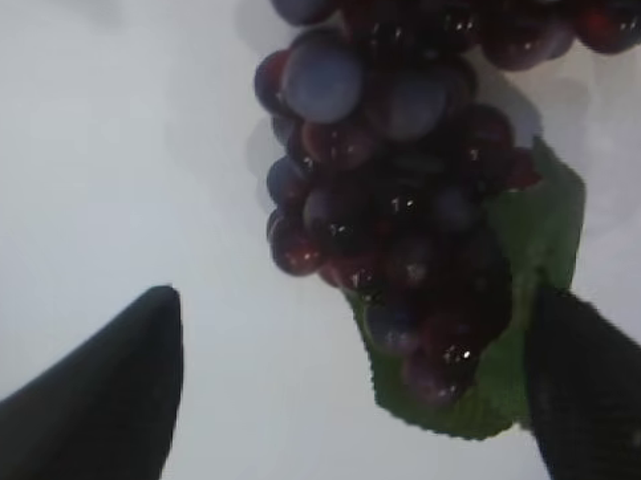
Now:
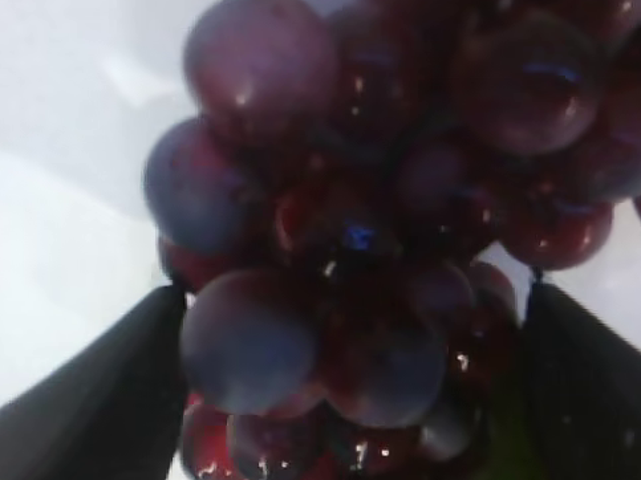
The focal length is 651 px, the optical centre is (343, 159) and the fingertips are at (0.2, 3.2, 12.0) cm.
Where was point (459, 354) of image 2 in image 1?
[471, 150]
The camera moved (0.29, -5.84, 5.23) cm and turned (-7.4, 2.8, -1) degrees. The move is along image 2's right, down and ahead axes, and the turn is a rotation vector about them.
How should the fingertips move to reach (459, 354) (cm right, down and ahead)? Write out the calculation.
In image 1: (471, 150)
Lens distortion: small
With the camera's turn undone = (471, 150) rotated by (7.4, -2.8, 1) degrees = (440, 68)
Parallax in y = 68 - 354 = -286 px
Pixels from centre = 68 - 159 = -91 px
Depth = (focal length * move down - pixels from centre * move ahead) / parallax = (651 * (-5.84) - (-91) * 5.23) / (-286) = (-3801.84 - (-475.93)) / (-286) = -3325.91 / (-286) = 11.6 cm
Right of the camera = (x - centre x) * depth / focal length = (459 - 343) * 11.6 / 651 = 2.1 cm
Down from the camera = (y - centre y) * depth / focal length = (354 - 159) * 11.6 / 651 = 3.5 cm
From the fingertips = (right, down, depth) - fingertips = (2.1, 3.5, 11.6) - (0.2, 3.2, 12.0) = (1.9, 0.3, -0.4) cm
Is that point where the fingertips would close? yes
